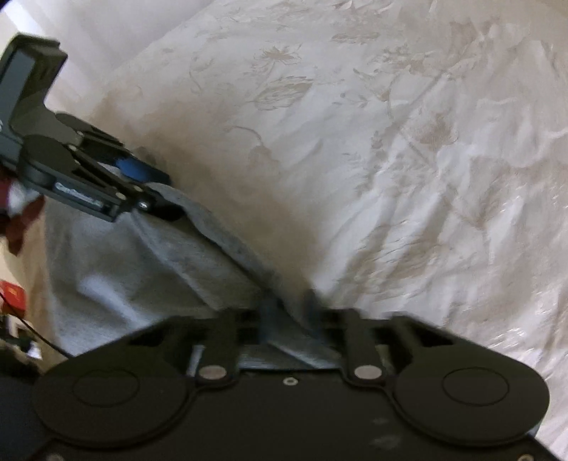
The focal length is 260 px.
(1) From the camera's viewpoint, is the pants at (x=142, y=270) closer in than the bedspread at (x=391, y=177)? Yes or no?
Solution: No
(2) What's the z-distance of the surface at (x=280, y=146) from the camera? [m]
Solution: Around 0.201 metres
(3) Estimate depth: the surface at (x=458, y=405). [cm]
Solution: Around 4.0 centimetres
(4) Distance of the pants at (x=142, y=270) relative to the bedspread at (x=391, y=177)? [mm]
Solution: Around 196 millimetres
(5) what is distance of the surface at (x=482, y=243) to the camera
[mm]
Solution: Around 122 millimetres
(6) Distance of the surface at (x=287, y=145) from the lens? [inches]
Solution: Around 7.8 inches
